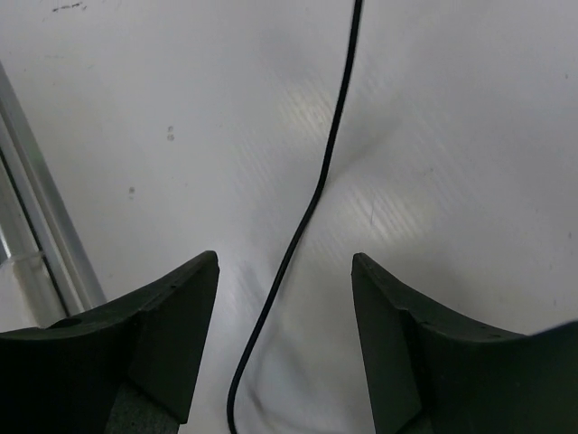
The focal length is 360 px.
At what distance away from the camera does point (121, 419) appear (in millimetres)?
74

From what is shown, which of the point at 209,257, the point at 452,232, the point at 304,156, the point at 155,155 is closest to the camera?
the point at 209,257

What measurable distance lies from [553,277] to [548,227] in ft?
0.070

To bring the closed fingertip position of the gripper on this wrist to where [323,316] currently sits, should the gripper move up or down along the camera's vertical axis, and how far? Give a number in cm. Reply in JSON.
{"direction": "down", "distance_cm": 3.0}

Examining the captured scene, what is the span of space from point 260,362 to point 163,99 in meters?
0.158

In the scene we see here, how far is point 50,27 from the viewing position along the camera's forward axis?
240 mm

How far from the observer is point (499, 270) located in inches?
6.11

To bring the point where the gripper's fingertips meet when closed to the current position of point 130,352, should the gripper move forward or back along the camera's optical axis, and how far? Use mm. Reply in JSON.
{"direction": "back", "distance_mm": 76}

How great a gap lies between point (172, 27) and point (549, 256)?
0.774 ft

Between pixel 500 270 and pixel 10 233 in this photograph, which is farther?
pixel 10 233

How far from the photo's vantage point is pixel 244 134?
194 millimetres

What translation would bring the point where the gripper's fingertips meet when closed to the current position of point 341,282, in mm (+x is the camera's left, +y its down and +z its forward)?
(-28, 14, 22)

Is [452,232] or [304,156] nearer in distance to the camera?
[452,232]

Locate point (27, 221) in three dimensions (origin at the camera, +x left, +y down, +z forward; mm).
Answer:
(176, 4, 228)

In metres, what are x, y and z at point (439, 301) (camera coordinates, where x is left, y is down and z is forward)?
(-0.065, 0.039, 0.160)

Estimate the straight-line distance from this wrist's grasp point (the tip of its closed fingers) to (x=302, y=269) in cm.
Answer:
3.0

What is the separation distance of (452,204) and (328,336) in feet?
0.279

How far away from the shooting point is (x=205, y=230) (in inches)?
7.60

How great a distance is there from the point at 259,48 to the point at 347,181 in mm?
92

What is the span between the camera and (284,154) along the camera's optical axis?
187 mm

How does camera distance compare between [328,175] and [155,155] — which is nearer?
[328,175]

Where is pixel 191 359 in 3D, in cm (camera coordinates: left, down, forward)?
(3.4, 4.7, 11.4)

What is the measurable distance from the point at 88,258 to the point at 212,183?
91mm

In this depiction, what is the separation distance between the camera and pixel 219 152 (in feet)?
0.644

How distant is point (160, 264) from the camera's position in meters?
0.197

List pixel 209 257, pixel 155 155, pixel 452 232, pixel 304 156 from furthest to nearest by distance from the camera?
pixel 155 155 > pixel 304 156 > pixel 452 232 > pixel 209 257

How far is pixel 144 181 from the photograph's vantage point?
206 mm
